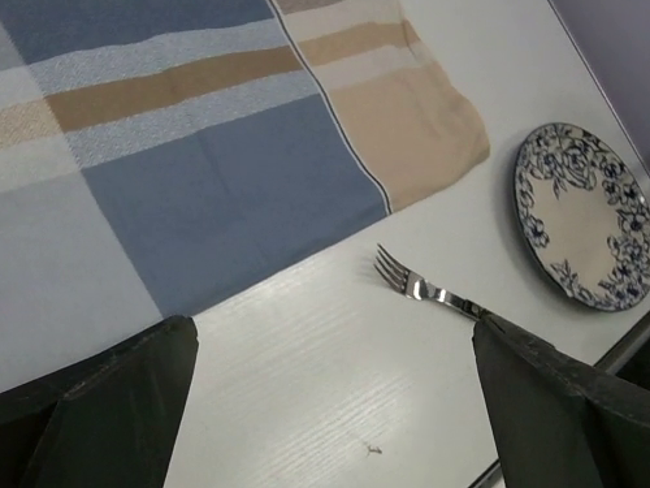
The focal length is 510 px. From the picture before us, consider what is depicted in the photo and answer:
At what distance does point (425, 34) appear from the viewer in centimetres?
53.9

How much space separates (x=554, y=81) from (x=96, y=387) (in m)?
0.65

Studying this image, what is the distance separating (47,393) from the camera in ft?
0.29

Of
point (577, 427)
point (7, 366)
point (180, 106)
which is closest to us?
point (577, 427)

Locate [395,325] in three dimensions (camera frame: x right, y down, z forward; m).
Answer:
(0.058, 0.067, 0.414)

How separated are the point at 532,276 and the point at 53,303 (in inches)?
16.26

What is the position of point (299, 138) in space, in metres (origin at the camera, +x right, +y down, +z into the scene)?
(-0.021, -0.087, 0.428)

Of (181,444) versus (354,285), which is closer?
(181,444)

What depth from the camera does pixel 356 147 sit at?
0.45 metres

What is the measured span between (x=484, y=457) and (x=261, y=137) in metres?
0.32

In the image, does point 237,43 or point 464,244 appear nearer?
point 237,43

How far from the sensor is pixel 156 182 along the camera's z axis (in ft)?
1.20

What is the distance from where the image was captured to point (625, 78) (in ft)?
2.21

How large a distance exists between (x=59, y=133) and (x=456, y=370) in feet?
1.14

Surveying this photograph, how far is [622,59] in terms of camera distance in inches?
26.30

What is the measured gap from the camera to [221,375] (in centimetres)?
34.6

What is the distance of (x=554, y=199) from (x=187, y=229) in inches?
15.11

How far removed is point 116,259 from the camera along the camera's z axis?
339 millimetres

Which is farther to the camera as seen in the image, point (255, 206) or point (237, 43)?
point (237, 43)

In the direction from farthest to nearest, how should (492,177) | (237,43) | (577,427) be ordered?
(492,177), (237,43), (577,427)

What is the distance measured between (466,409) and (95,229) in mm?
316

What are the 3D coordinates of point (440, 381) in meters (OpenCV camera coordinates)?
(0.096, 0.115, 0.414)

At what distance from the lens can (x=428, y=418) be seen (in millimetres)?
399
